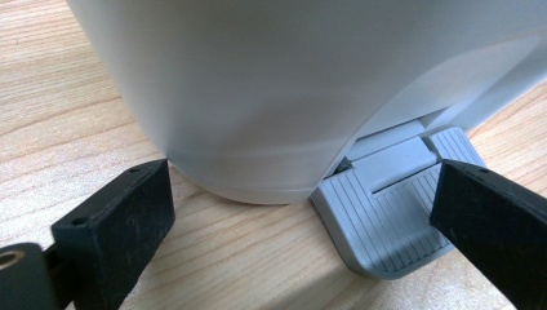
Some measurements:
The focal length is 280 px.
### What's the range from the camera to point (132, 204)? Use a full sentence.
Seen from the camera, point (132, 204) lies at a depth of 6.5 cm.

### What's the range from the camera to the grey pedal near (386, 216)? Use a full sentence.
Seen from the camera, the grey pedal near (386, 216) lies at a depth of 9.7 cm.

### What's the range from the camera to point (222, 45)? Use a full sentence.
Seen from the camera, point (222, 45) lies at a depth of 4.2 cm.

